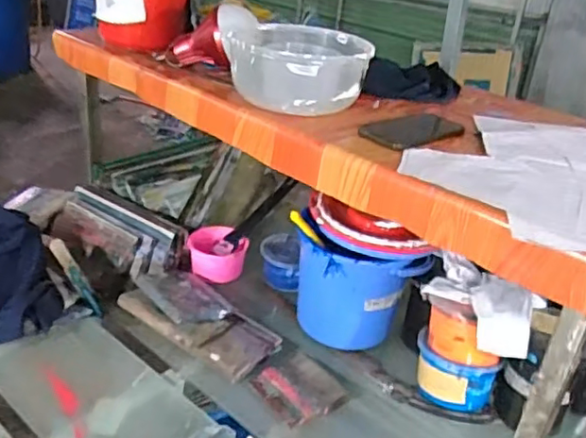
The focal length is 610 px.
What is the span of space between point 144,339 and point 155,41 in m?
0.573

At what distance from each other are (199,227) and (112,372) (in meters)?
0.345

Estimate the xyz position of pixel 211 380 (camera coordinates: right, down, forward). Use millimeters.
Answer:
(-134, 266, 1001)

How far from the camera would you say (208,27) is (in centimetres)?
105.2

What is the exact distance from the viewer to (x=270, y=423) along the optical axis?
93.3cm

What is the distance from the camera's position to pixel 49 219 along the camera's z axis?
1.274 metres

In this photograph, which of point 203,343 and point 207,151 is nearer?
point 203,343

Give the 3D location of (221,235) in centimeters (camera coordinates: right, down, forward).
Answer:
(-14.5, 3.4, 123.7)

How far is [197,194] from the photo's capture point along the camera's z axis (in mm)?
1337

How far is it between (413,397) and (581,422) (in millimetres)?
264

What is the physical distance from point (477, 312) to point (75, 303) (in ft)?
2.333

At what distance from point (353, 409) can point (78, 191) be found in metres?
0.751

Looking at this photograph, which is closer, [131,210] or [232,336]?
[232,336]

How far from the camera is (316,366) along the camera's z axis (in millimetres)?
1021

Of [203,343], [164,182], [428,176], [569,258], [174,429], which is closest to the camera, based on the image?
[569,258]

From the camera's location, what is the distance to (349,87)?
36.04 inches

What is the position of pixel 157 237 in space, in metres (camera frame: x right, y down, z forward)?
(-0.265, 0.036, 1.189)

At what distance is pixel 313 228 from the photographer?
968mm

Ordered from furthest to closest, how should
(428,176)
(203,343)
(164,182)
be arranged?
(164,182) > (203,343) > (428,176)

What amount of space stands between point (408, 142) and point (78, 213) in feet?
2.345

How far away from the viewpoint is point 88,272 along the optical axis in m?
1.144

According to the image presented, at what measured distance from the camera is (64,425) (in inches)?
35.64

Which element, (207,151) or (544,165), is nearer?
(544,165)
